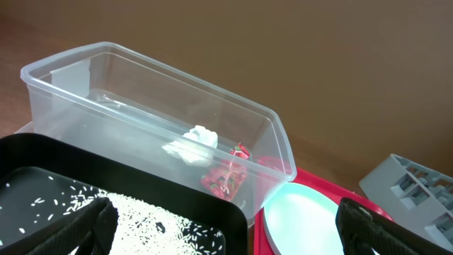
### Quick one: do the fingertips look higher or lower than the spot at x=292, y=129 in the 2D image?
Lower

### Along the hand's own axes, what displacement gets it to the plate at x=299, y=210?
12.0cm right, then 21.5cm down, then 20.9cm forward

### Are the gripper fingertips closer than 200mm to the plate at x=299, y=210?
No

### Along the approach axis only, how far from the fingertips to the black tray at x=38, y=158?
14.2cm

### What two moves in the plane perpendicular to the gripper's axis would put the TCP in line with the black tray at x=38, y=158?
21.1cm left, then 7.0cm down

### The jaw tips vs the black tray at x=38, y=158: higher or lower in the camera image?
Lower

